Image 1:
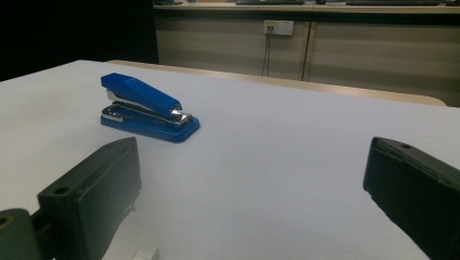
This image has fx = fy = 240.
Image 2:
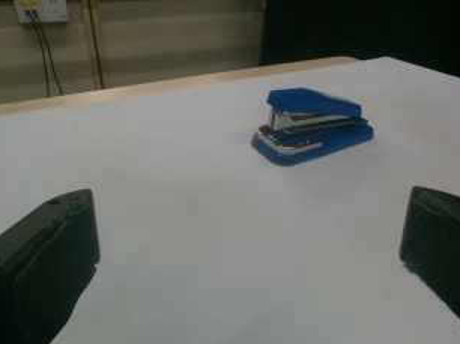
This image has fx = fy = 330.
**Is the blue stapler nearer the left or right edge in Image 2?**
right

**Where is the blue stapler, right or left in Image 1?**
left

